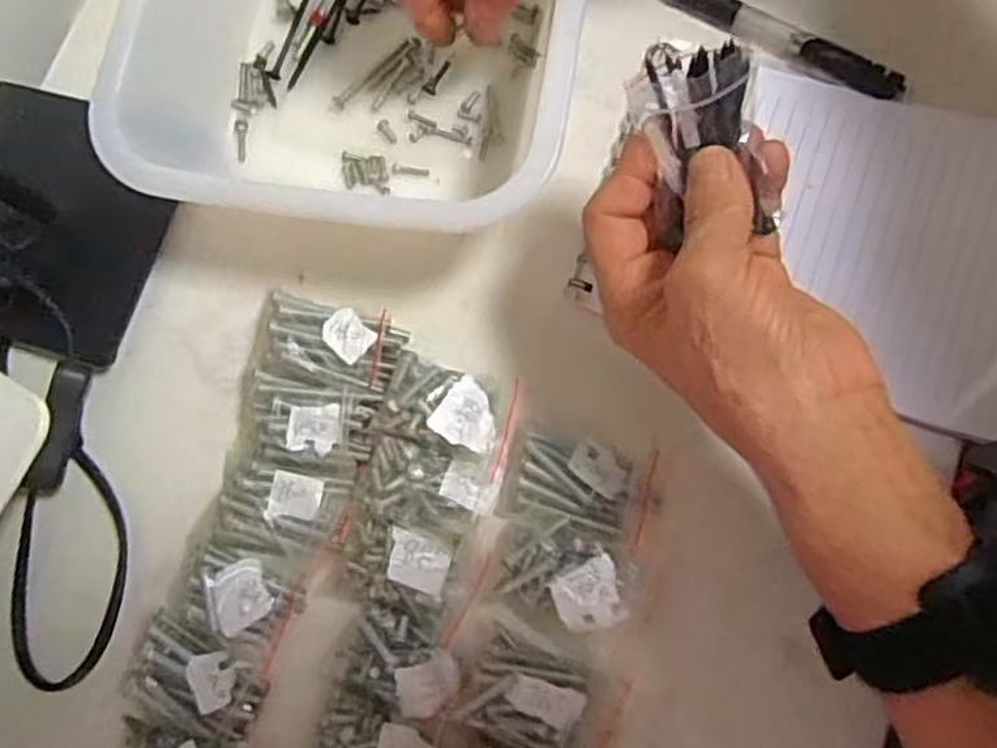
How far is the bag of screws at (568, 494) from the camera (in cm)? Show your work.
Opposite edges: (506, 465), (650, 505)
Actual size ≈ 6.5 cm
Size in pixels = √((650 - 506)² + (505 - 465)²) = 149 px
Focal length ≈ 820 px
Distance = focal length · actual size / size in pixels = 820 · 6.5 / 149 = 35.8 cm
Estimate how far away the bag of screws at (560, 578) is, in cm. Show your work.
Opposite edges: (492, 580), (629, 580)
Actual size ≈ 5.7 cm
Size in pixels = 629 - 492 = 137 px
Distance = focal length · actual size / size in pixels = 820 · 5.7 / 137 = 34.1 cm
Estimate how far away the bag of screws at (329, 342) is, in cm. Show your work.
Opposite edges: (257, 331), (398, 362)
Actual size ≈ 6.8 cm
Size in pixels = √((398 - 257)² + (362 - 331)²) = 144 px
Distance = focal length · actual size / size in pixels = 820 · 6.8 / 144 = 38.7 cm
